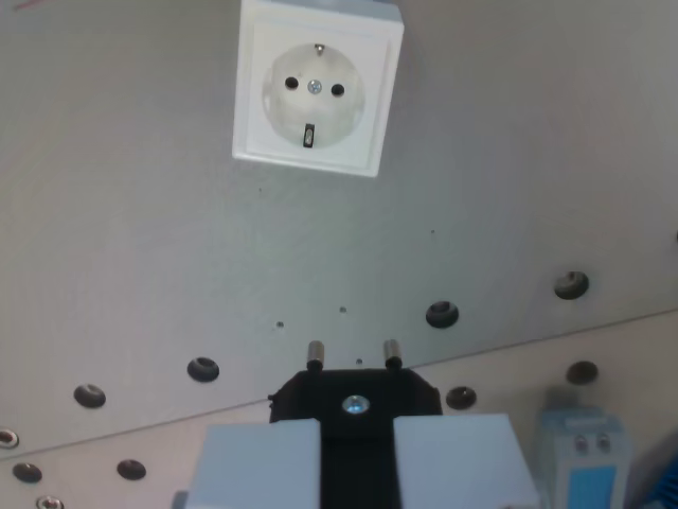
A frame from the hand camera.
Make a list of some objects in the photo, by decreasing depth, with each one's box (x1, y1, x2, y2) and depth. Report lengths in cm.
- metal screw: [0, 428, 19, 450], 39.5 cm
- metal screw: [574, 435, 588, 454], 35.1 cm
- metal screw: [597, 434, 610, 453], 35.0 cm
- white and blue device: [536, 408, 631, 509], 34.9 cm
- metal screw: [307, 80, 322, 94], 26.3 cm
- white power socket: [233, 0, 404, 176], 26.0 cm

